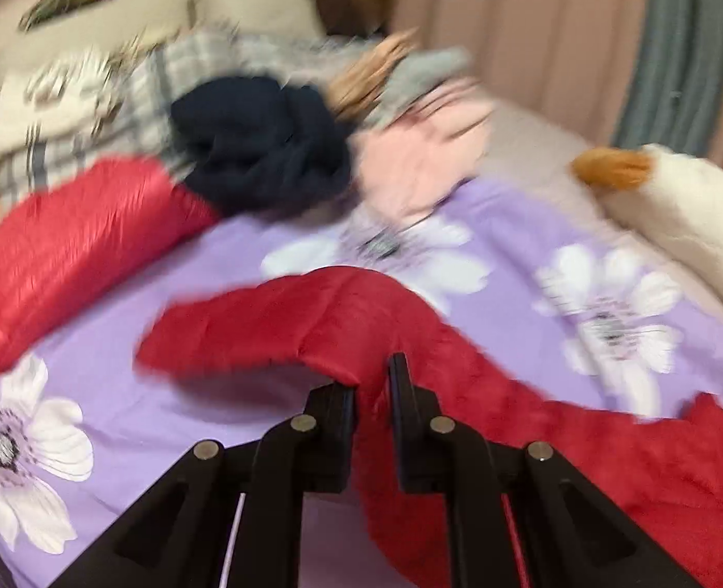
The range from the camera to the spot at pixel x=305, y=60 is 26 inches.
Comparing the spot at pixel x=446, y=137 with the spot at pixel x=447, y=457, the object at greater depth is the spot at pixel x=446, y=137.
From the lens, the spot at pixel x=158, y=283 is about 12 inches away.
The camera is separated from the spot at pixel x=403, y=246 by 15 inches.
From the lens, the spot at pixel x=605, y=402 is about 9 inches away.
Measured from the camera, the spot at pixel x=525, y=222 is 15 inches away.
